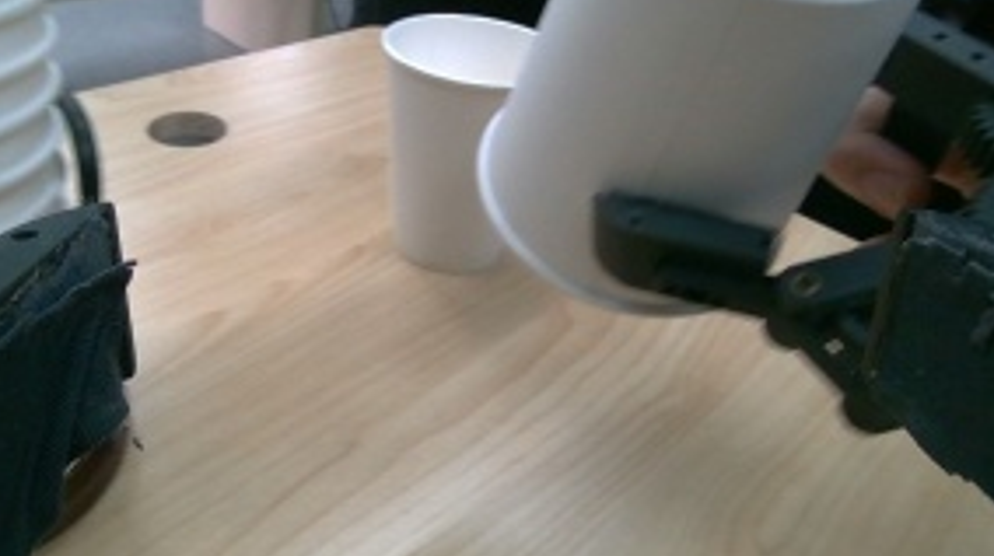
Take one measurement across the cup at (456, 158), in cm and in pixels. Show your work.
Physical size ~ 12.9 cm
Endpoints: (456, 15), (456, 271)
Size in pixels = 271 - 15 = 256 px
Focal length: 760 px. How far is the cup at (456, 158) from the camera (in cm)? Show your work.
Depth = focal length * physical size / size in pixels = 760 * 12.9 / 256 = 38.3 cm
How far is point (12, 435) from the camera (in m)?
0.07
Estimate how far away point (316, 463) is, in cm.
28.1
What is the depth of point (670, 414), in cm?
32.0
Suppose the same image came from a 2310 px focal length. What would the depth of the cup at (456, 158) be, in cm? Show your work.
Depth = focal length * physical size / size in pixels = 2310 * 12.9 / 256 = 116.4 cm
